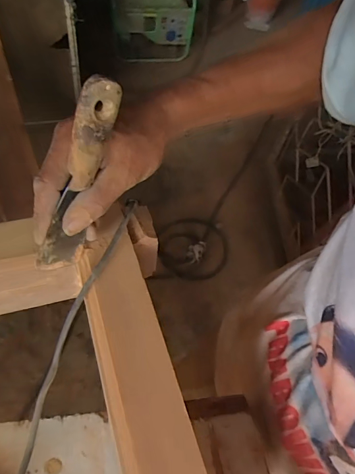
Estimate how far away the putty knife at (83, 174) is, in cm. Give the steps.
Opposite edges: (105, 77), (56, 267)
Real size across the view ~ 15.3 cm
Size in pixels = sqrt((105 - 56)**2 + (267 - 77)**2) = 196 px
Focal length ~ 370 px
Depth = focal length * real size / size in pixels = 370 * 15.3 / 196 = 28.9 cm
